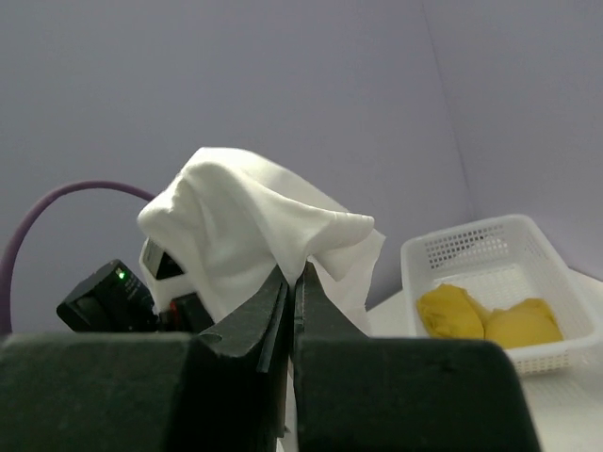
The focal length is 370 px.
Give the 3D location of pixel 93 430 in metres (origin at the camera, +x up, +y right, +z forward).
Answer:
(-0.016, -0.017, 0.029)

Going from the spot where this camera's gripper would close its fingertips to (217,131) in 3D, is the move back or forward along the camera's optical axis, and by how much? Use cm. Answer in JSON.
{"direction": "forward", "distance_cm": 50.8}

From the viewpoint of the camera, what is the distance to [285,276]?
124mm

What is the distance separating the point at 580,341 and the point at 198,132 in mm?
657

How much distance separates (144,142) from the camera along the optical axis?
0.620 meters

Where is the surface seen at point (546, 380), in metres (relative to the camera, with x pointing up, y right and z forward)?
(-0.238, 0.361, 0.556)

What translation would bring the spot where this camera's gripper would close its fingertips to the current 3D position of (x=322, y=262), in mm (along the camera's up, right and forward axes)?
(3, 11, 2)

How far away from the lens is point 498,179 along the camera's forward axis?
2.556 feet

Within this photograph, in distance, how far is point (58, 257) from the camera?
62.0 centimetres

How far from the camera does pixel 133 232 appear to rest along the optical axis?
0.650 m

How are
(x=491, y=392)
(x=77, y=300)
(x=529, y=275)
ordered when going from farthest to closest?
(x=529, y=275) > (x=77, y=300) > (x=491, y=392)

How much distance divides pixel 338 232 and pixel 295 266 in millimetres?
27

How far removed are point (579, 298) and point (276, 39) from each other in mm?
638

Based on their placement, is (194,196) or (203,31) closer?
(194,196)

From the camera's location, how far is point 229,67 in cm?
63.6

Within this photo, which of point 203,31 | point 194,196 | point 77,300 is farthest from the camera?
point 203,31

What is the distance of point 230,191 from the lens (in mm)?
147

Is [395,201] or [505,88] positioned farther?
[395,201]

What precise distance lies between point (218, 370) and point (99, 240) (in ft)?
2.260

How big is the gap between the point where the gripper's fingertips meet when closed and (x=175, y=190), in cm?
6.5

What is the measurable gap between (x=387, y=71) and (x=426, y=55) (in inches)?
3.78

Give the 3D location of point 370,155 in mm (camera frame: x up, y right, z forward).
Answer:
(144, 130, 781)

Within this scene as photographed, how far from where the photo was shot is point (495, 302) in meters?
0.717

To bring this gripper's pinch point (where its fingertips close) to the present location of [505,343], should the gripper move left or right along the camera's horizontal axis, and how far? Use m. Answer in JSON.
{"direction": "right", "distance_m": 0.324}

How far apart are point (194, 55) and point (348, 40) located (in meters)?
0.285

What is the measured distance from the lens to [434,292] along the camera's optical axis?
71.7 centimetres
